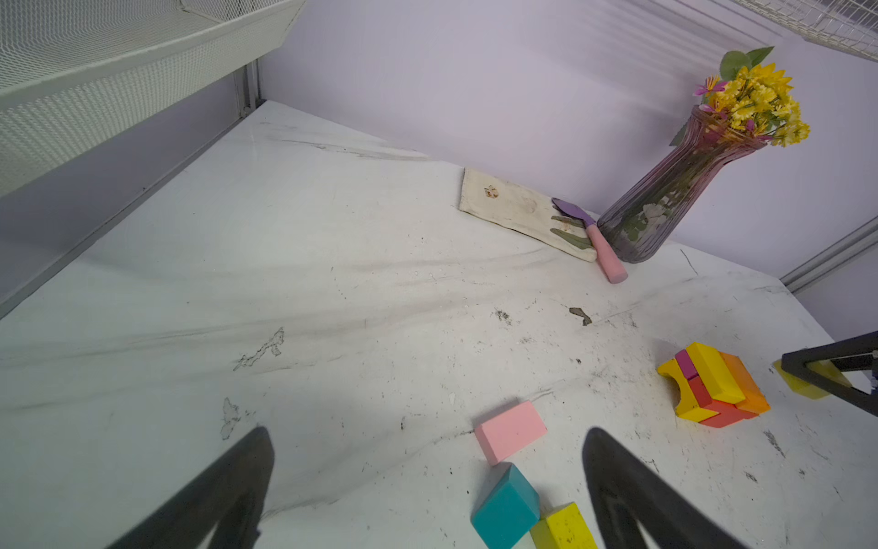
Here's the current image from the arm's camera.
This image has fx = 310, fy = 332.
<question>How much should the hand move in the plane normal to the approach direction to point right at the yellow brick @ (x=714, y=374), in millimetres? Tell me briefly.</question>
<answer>Move 305 millimetres right and 150 millimetres down.</answer>
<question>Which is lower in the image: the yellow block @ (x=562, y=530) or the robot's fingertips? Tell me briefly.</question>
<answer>The yellow block @ (x=562, y=530) is lower in the image.</answer>
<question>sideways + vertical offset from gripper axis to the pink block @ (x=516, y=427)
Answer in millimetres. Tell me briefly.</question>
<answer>Go 78 millimetres right and 149 millimetres down.</answer>
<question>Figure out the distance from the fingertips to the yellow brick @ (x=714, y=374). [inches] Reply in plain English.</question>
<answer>Straight-line range from the fingertips to the yellow brick @ (x=714, y=374): 15 inches.</answer>
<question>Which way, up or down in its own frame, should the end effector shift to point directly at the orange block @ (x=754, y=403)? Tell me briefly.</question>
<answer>You'd move down.</answer>
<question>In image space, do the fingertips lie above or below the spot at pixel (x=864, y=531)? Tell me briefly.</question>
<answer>The fingertips appear above the spot at pixel (x=864, y=531) in the frame.</answer>
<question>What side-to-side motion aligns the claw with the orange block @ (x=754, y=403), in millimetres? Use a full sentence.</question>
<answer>The left/right gap between the gripper fingers and the orange block @ (x=754, y=403) measures 336 millimetres right.</answer>
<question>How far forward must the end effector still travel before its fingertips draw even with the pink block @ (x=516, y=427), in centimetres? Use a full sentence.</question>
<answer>Only counting the approach direction, the pink block @ (x=516, y=427) is forward of the fingertip plane by 12 centimetres.</answer>
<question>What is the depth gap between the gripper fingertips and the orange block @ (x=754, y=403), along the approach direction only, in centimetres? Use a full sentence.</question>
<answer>In the gripper's forward direction, the gap from the tips to the orange block @ (x=754, y=403) measures 16 centimetres.</answer>
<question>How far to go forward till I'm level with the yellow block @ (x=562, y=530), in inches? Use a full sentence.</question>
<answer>The yellow block @ (x=562, y=530) lies ahead of the gripper tips, along the gripper axis, by 2 inches.</answer>
